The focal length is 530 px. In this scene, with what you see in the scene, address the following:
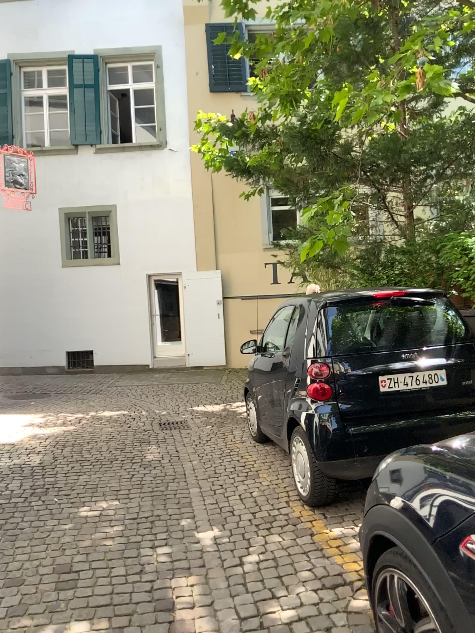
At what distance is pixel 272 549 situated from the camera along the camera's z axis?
3.13 m

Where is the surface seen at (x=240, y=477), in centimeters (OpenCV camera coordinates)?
(1, 139, 451)

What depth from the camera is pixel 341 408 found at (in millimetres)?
3551

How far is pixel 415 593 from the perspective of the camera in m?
1.67

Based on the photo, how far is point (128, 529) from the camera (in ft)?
11.6

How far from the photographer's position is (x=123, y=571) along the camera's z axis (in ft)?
9.68

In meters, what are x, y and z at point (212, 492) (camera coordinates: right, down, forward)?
(-0.20, 1.41, 4.20)

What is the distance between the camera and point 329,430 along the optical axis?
3496 millimetres

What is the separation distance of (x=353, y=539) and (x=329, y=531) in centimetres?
18

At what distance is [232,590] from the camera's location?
271cm

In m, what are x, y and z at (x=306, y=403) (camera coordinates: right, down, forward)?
(0.49, 0.63, 3.77)

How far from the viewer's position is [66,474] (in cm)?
467

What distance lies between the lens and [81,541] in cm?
334

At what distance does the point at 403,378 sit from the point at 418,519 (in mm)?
2076
